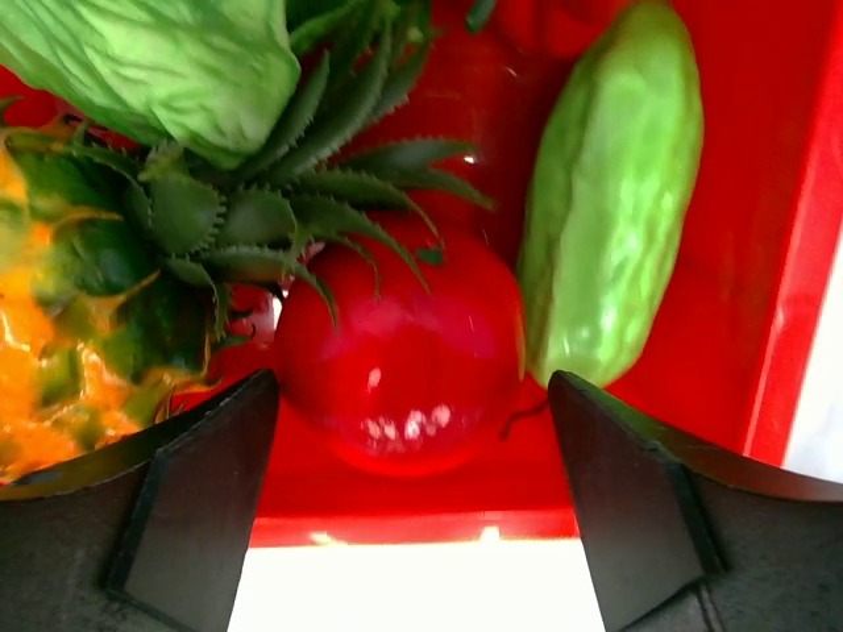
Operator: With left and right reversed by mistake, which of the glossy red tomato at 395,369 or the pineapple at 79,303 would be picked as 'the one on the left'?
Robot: the glossy red tomato
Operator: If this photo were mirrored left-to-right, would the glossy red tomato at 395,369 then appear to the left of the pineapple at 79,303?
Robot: yes
